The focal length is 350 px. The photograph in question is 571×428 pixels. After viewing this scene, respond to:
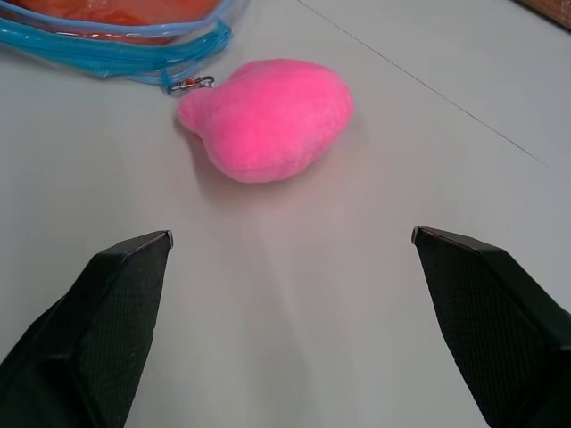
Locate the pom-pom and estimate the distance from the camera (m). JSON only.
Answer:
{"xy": [268, 119], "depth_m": 0.184}

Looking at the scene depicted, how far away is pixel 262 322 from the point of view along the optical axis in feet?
0.606

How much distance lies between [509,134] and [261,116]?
249 millimetres

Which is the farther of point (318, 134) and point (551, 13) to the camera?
point (551, 13)

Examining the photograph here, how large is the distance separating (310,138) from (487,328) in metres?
0.142

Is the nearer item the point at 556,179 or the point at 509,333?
the point at 509,333

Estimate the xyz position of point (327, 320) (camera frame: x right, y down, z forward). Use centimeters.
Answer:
(2.5, 5.7, 18.9)

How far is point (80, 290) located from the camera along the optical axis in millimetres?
64

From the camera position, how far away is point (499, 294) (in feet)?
0.214

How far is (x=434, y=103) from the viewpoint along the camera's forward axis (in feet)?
1.024

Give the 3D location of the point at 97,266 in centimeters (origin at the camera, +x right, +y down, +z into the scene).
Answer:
(-3.6, 1.1, 7.0)

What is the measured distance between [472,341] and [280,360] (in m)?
0.120

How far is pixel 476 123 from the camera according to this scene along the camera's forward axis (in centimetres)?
31.0

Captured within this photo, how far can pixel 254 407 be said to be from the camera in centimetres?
16.2

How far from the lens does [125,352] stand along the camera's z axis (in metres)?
0.070

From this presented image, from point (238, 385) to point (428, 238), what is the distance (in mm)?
119

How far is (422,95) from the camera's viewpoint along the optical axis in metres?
0.314

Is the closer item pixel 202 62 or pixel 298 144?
pixel 298 144
